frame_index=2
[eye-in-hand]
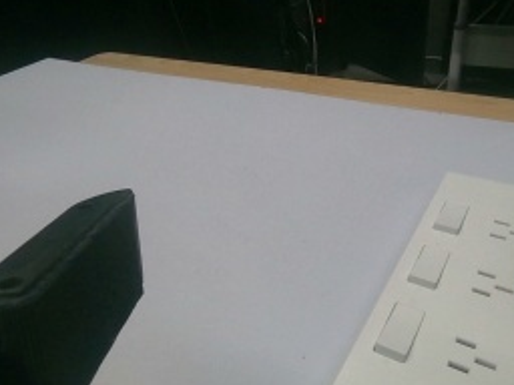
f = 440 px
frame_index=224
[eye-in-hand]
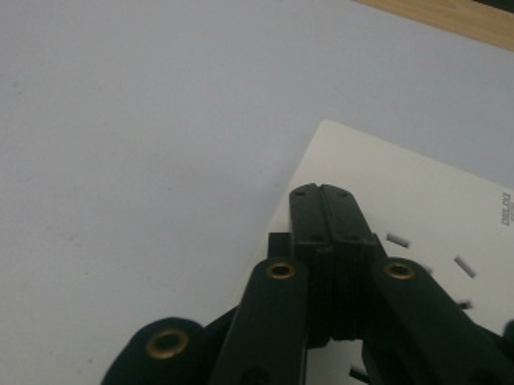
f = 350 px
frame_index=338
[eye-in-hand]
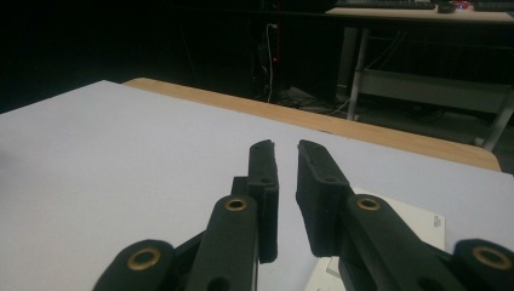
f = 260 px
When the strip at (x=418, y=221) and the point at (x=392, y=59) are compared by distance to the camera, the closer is the strip at (x=418, y=221).
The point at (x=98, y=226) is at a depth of 10 inches.
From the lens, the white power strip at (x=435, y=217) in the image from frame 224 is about 5 inches away.
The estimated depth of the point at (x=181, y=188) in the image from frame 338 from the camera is 12 inches.
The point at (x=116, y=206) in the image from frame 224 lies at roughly 6 inches from the camera.
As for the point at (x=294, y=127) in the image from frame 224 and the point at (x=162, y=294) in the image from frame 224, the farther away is the point at (x=294, y=127) in the image from frame 224.
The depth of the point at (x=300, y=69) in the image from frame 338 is 83 inches.
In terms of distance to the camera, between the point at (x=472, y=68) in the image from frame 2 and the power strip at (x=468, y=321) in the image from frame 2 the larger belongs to the point at (x=472, y=68) in the image from frame 2.
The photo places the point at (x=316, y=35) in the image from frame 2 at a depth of 82 inches.
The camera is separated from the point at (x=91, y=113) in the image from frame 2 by 19 inches.
